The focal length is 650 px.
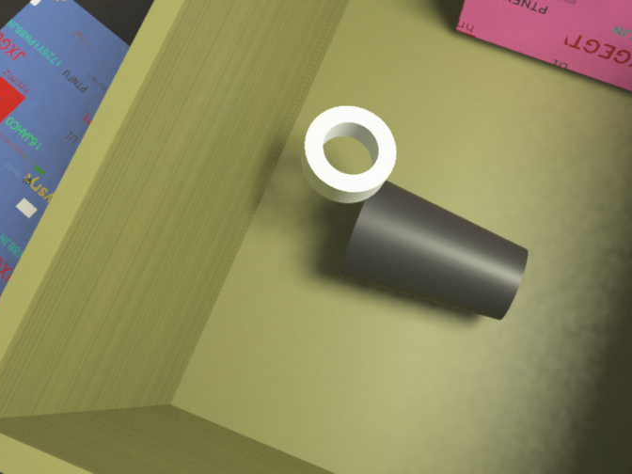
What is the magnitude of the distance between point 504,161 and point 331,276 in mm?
143

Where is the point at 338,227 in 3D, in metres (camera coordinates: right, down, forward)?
(0.015, -0.007, 0.436)

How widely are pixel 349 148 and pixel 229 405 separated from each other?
189mm

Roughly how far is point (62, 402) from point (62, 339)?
1.39 inches

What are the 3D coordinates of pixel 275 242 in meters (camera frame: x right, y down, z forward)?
(-0.027, 0.003, 0.437)

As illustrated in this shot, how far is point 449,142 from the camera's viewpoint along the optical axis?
445 mm

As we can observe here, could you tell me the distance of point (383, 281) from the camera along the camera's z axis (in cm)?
38.2

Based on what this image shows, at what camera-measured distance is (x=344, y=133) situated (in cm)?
37.7

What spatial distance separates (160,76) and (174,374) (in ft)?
0.71

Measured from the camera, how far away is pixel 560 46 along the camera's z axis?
0.43 meters

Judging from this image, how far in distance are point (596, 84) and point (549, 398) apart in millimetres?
221

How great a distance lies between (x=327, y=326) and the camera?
0.42 m

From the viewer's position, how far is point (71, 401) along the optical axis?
0.27 metres

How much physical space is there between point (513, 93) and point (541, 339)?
172mm

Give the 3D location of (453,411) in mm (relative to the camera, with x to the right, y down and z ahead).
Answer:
(87, 110, 404)

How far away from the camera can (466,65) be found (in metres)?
0.46

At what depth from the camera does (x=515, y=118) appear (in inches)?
17.54

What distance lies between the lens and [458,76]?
45.6cm
